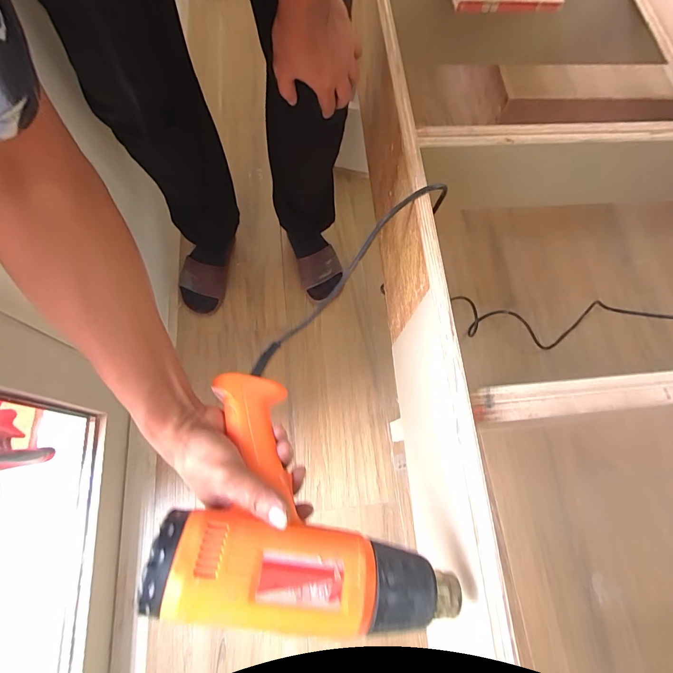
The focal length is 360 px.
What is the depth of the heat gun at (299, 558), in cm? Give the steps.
Opposite edges: (137, 593), (462, 591)
Physical size ≈ 26.5 cm
Size in the image = sqrt((462 - 137)^2 + (593 - 591)^2) = 325 px
Distance = focal length * physical size / size in the image = 360 * 26.5 / 325 = 29.4 cm
